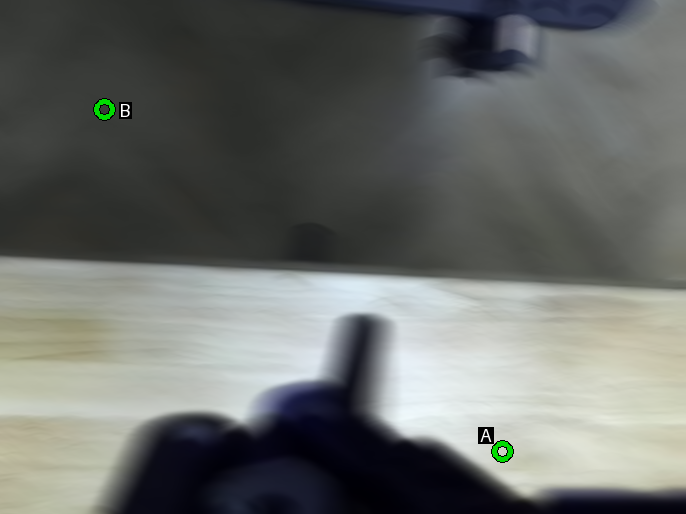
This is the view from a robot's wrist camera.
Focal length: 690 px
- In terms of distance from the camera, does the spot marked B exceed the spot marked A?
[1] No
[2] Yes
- [2]
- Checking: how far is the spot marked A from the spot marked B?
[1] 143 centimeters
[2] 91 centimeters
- [2]
